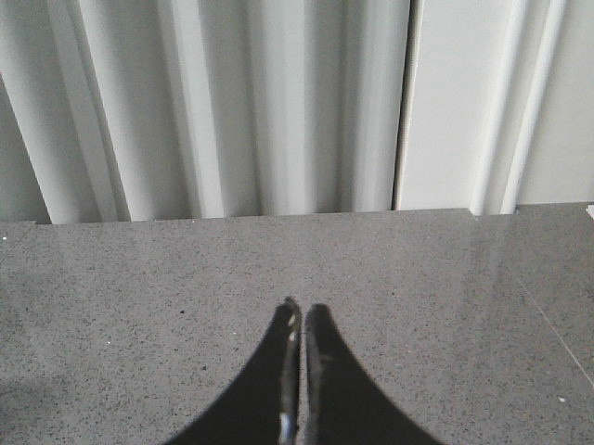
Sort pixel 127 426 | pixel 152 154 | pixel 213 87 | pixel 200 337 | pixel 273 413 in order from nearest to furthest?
1. pixel 273 413
2. pixel 127 426
3. pixel 200 337
4. pixel 213 87
5. pixel 152 154

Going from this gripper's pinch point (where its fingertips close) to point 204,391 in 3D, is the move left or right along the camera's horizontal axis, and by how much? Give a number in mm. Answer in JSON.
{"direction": "left", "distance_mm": 93}

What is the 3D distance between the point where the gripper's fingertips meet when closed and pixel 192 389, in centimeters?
37.2

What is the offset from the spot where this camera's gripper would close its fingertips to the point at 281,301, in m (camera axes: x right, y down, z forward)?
(-0.023, 0.076, 0.432)

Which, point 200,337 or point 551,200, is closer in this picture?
point 200,337

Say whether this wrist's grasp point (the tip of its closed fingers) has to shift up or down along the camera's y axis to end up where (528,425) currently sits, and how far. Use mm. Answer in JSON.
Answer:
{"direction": "down", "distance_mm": 154}

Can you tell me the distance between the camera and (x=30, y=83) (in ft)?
2.093

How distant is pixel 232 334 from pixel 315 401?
0.451 m

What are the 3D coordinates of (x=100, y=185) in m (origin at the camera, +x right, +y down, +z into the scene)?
(-0.312, -0.042, 0.715)

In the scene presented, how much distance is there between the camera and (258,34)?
0.618 m

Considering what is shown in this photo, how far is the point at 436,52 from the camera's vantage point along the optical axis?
0.610m

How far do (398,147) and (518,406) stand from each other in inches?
15.48

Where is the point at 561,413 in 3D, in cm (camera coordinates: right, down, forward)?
(23.4, 18.0, 40.9)

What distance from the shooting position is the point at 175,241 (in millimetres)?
669

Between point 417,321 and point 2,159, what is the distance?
0.639 meters

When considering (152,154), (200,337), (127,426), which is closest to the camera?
(127,426)

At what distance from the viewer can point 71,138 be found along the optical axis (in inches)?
27.03

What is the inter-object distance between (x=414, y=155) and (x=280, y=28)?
0.868 feet

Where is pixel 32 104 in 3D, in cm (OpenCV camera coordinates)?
(-37.9, -15.4, 65.1)

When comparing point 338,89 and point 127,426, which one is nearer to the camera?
point 127,426

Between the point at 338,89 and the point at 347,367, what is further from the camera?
the point at 338,89

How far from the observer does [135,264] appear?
0.622 metres

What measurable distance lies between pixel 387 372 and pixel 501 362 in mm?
116

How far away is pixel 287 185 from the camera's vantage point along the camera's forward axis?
2.359ft

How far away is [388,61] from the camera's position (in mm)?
618

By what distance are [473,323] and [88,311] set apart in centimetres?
44.6

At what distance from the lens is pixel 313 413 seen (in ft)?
0.236
